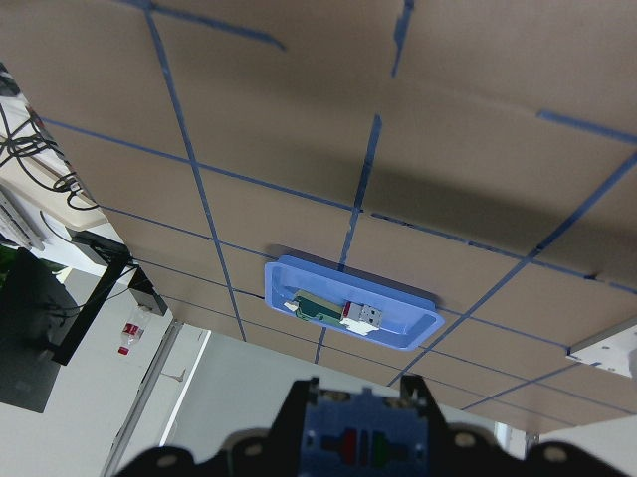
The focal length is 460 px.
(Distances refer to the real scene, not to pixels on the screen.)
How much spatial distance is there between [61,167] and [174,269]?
1.053 feet

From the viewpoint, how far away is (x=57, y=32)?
500mm

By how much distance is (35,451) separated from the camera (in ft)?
7.537

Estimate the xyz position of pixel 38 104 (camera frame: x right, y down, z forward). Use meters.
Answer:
(-0.388, -0.184, 0.634)

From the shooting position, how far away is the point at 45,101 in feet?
2.048

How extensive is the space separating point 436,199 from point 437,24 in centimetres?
23.6

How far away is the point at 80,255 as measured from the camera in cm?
142.6

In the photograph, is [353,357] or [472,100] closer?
[472,100]

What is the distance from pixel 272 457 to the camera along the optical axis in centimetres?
10.8

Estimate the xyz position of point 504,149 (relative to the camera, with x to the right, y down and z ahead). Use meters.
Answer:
(0.184, -0.090, 0.465)

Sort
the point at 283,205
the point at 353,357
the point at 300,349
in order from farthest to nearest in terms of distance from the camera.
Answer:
the point at 300,349 → the point at 353,357 → the point at 283,205

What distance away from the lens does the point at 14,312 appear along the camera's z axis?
1.047m

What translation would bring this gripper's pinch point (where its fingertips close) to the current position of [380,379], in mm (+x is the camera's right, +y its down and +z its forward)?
(171, 372, 1252)

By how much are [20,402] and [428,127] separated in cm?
121.4

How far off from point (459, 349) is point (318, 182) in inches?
23.01

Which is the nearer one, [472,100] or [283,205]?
[472,100]

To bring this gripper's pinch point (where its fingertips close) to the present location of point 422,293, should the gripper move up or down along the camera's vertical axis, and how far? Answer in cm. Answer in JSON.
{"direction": "down", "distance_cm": 3.8}

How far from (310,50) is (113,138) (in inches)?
14.35

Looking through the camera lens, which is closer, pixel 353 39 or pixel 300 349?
pixel 353 39

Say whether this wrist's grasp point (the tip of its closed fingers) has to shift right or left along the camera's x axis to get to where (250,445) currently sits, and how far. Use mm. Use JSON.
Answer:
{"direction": "left", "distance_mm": 29}

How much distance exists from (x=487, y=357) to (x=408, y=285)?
33.1 cm

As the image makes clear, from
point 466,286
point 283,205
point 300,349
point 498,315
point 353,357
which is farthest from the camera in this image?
point 300,349

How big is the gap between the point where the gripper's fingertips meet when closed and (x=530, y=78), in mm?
340

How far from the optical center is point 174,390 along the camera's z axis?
8.106 feet

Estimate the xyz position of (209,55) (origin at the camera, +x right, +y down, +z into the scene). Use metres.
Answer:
(-0.112, -0.185, 0.467)

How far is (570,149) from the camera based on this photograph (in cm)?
44.1

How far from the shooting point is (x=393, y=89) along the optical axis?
44.0 cm
